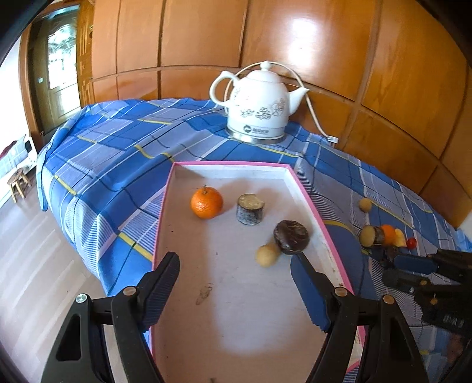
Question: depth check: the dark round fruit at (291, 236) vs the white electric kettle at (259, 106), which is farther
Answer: The white electric kettle.

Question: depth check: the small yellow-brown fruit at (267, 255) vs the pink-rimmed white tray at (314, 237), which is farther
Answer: The pink-rimmed white tray.

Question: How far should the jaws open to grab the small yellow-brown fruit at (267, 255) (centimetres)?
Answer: Roughly 2.9 centimeters.

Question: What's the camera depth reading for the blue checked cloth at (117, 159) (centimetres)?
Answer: Roughly 28.7 centimeters.

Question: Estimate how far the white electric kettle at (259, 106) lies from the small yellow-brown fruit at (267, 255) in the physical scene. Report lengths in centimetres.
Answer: Roughly 31.1 centimeters.

